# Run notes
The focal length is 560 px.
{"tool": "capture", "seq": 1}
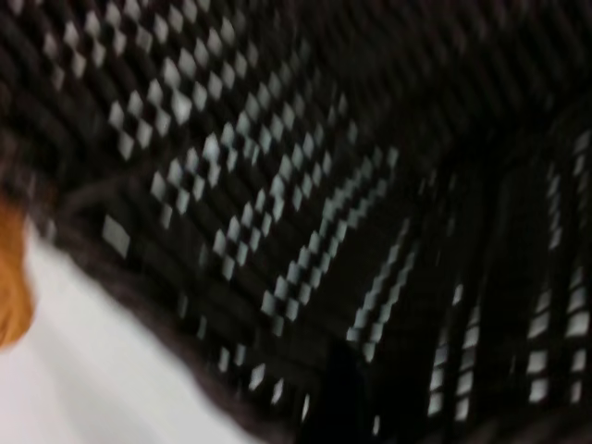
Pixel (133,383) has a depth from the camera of 12.9 inches.
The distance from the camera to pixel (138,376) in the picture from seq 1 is 12.8 inches.
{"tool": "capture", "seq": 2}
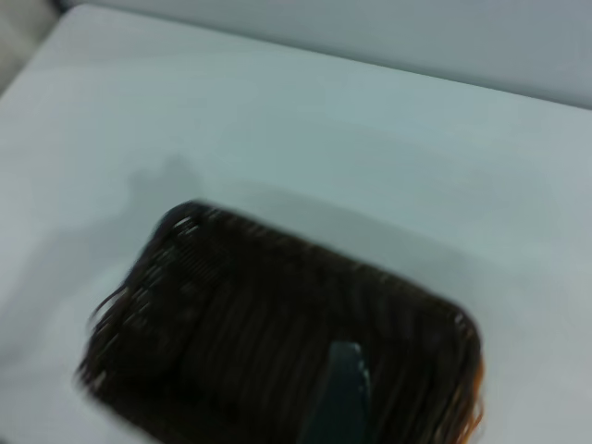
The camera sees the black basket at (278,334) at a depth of 22.3 inches.
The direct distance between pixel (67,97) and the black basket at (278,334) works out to 20.2 inches.
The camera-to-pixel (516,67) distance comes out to 24.6 inches.
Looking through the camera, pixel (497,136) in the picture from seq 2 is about 24.2 inches away.
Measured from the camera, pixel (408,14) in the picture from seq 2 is 24.5 inches away.
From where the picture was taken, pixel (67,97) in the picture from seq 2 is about 32.9 inches away.
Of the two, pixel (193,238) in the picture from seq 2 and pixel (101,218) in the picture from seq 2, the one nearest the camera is pixel (193,238) in the picture from seq 2.
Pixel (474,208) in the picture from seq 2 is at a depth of 23.1 inches.
